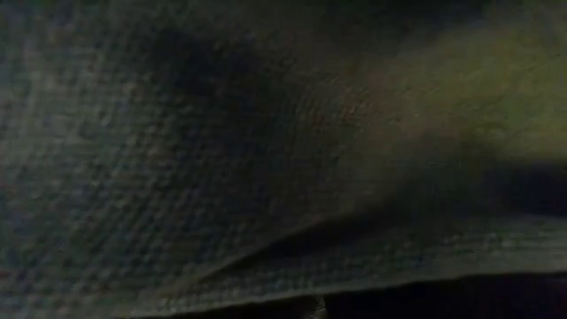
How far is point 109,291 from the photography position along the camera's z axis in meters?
0.034

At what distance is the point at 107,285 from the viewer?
0.111 ft

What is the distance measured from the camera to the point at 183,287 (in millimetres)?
34
